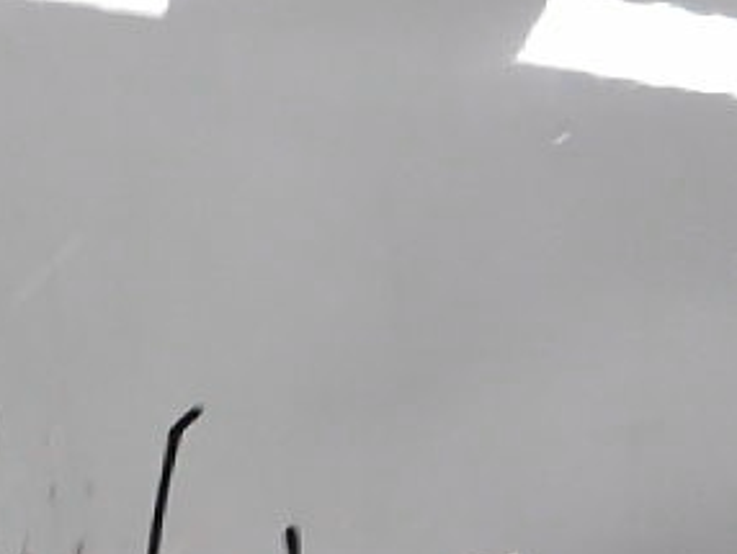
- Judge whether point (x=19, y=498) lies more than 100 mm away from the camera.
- yep
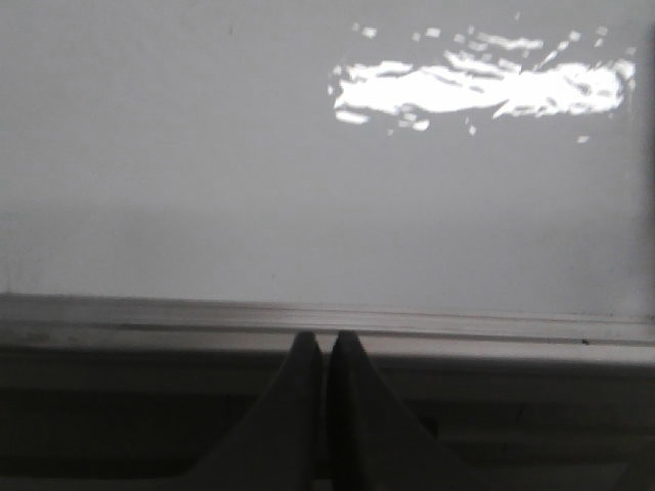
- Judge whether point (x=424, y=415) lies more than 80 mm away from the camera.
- yep
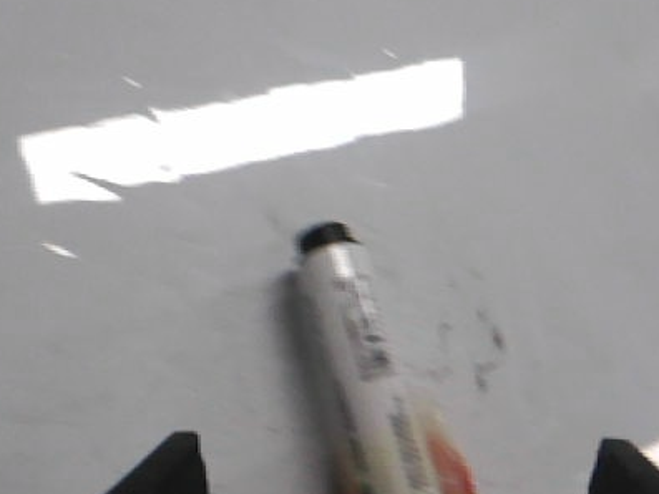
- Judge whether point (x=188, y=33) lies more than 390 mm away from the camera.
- nope
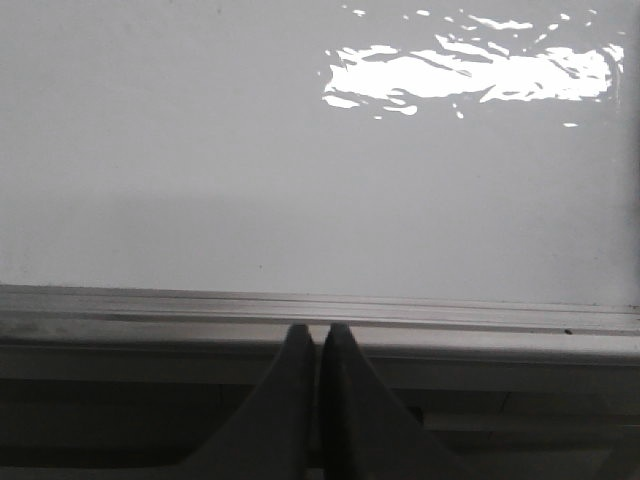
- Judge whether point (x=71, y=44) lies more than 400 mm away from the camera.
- nope
